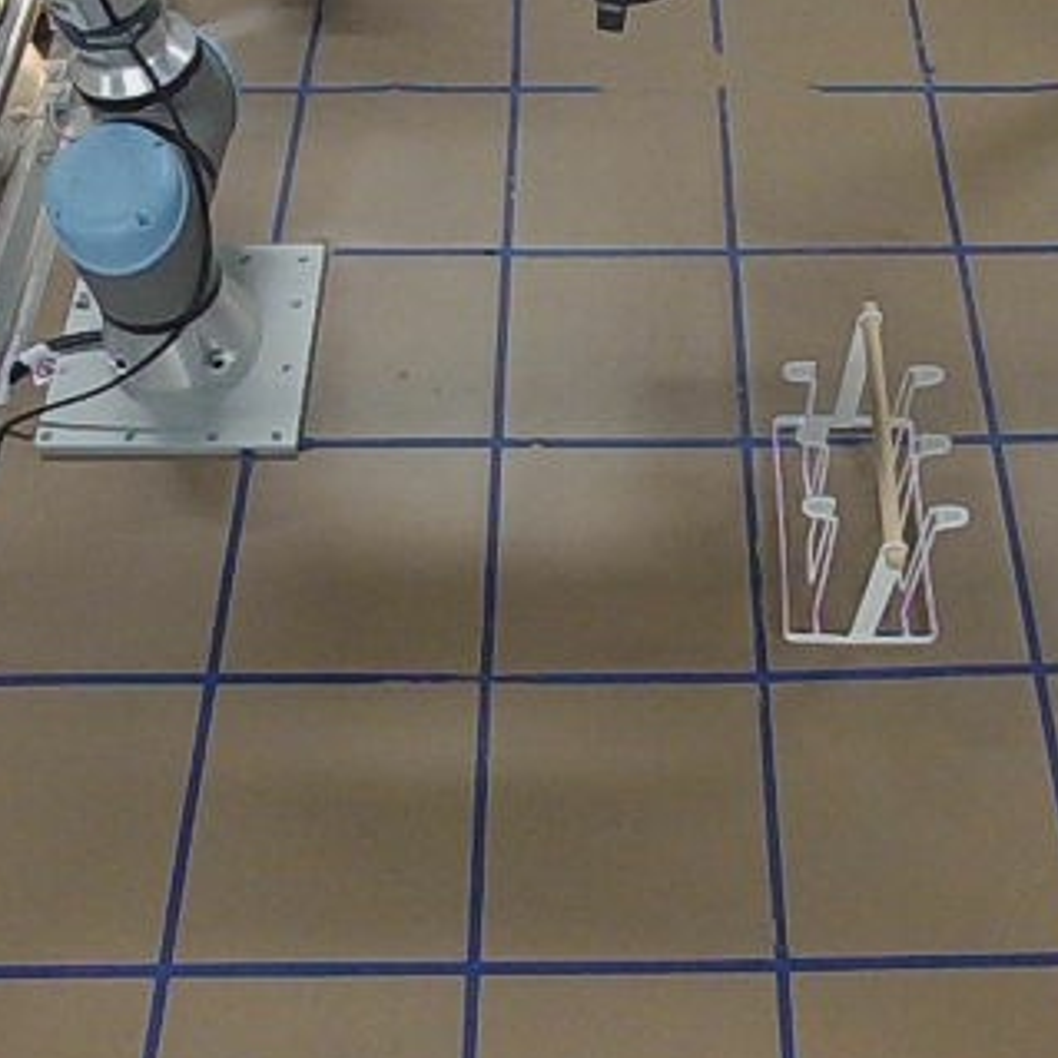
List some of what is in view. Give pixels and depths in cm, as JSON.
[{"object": "white wire cup rack", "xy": [854, 525], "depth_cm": 112.6}]
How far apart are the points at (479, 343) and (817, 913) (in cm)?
63.3
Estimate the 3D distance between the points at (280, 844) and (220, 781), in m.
0.078
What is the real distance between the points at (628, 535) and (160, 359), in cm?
46.9
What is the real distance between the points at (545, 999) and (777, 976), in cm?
17.8
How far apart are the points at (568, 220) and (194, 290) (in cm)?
40.8
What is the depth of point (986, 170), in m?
1.349
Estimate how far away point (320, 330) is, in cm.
124.4
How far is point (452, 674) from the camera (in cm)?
106.1
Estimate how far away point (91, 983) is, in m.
0.941
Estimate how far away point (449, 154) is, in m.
1.367
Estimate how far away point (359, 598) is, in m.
1.100
